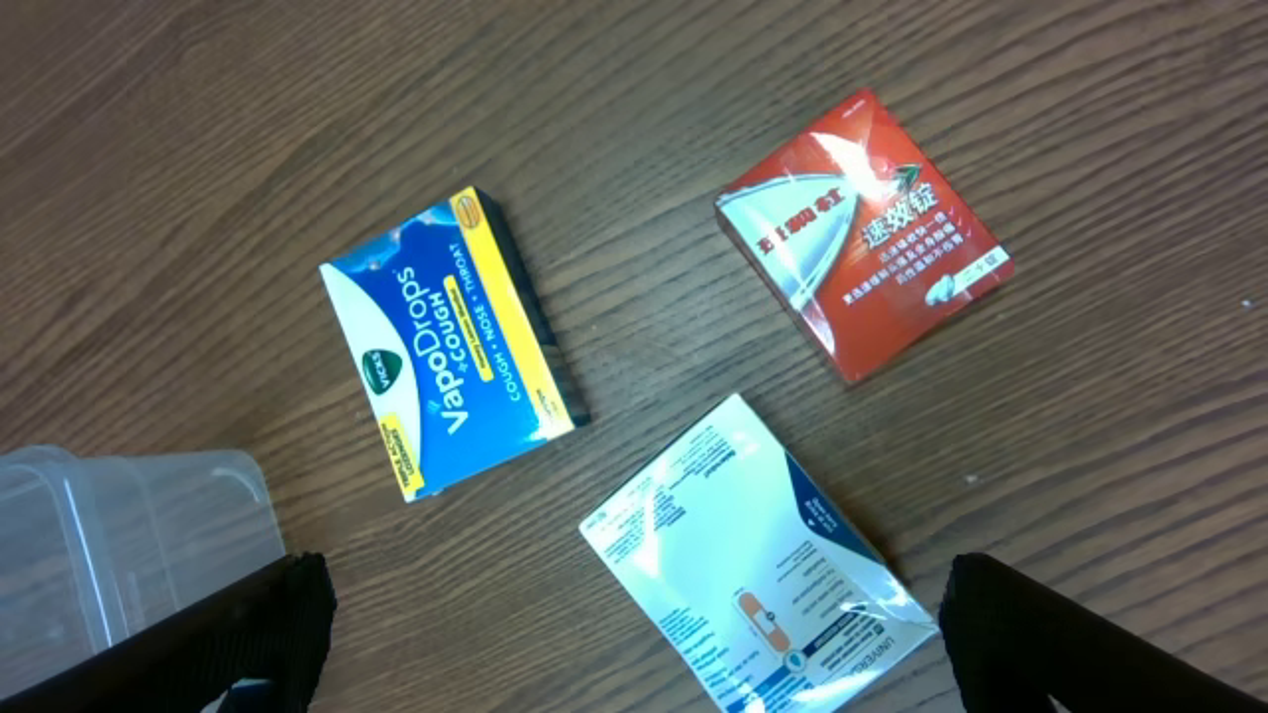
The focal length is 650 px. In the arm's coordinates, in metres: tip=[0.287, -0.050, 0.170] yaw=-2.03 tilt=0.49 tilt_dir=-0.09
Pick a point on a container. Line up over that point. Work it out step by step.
Container: at (133, 533)
Going straight down, the gripper lands at: (704, 459)
Error right in the image ≈ -0.194 m
Error up in the image ≈ -0.026 m
Image right, in the arm's axes = (cos(yaw), sin(yaw)) = (cos(-2.03), sin(-2.03)) = (-0.443, -0.896)
Image up, in the arm's axes = (-sin(yaw), cos(yaw)) = (0.896, -0.443)
Move = error right × image right + error up × image up = -0.194 × (-0.443, -0.896) + (-0.026) × (0.896, -0.443) = (0.063, 0.185) m
Target = tip + move = (0.287, -0.050) + (0.063, 0.185) = (0.350, 0.135) m
Distance to move = √(0.063² + 0.185²) = 0.195 m
Lined up before the move (within 0.02 m)? 0.195 ≥ 0.02, so no
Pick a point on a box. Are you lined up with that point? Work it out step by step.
Box: at (446, 329)
Going straight down, the gripper lands at: (704, 459)
Error right in the image ≈ -0.108 m
Error up in the image ≈ 0.049 m
Image right, in the arm's axes = (cos(yaw), sin(yaw)) = (cos(-2.03), sin(-2.03)) = (-0.443, -0.896)
Image up, in the arm's axes = (-sin(yaw), cos(yaw)) = (0.896, -0.443)
Move = error right × image right + error up × image up = -0.108 × (-0.443, -0.896) + 0.049 × (0.896, -0.443) = (0.092, 0.075) m
Target = tip + move = (0.287, -0.050) + (0.092, 0.075) = (0.379, 0.025) m
Distance to move = √(0.092² + 0.075²) = 0.119 m
Lined up (within 0.02 m)? 0.119 ≥ 0.02, so no
